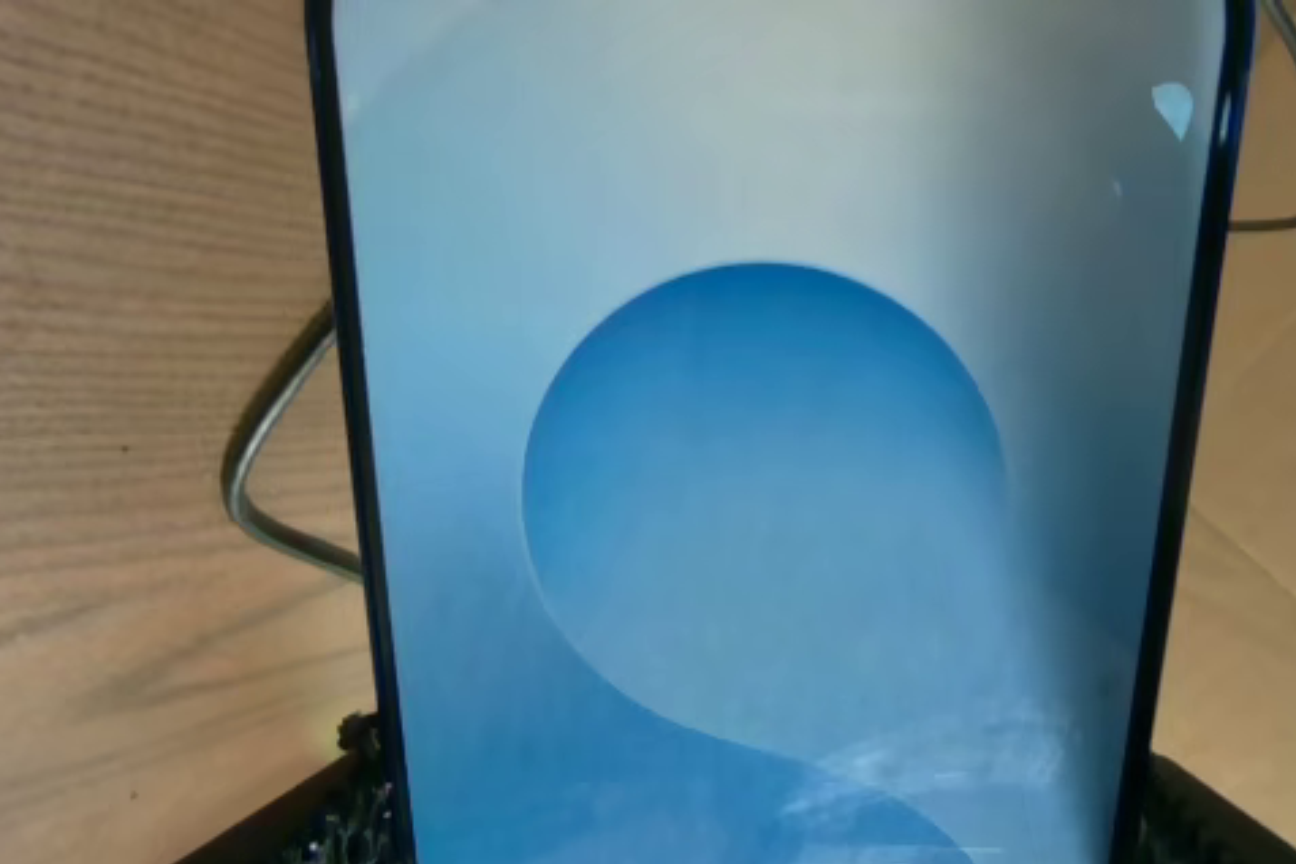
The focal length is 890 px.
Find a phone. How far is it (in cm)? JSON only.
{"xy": [775, 248], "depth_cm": 7.4}
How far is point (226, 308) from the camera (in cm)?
17.7
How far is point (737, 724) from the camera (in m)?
0.084
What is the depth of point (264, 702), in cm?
31.0
